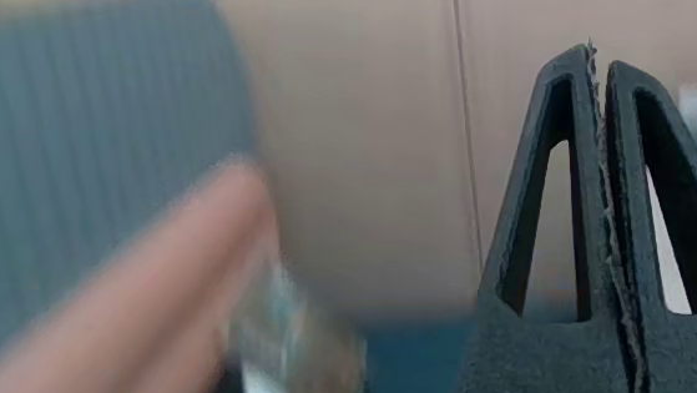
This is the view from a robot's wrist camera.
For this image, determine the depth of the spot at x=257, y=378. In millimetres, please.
About 1122 mm.
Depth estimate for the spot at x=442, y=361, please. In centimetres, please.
About 139 cm.
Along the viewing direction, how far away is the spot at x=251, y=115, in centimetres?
About 144 cm.
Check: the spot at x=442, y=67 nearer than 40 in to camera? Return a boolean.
False
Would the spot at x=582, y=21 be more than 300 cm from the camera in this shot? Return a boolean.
False
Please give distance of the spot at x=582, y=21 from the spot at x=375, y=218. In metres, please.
About 0.51 m.
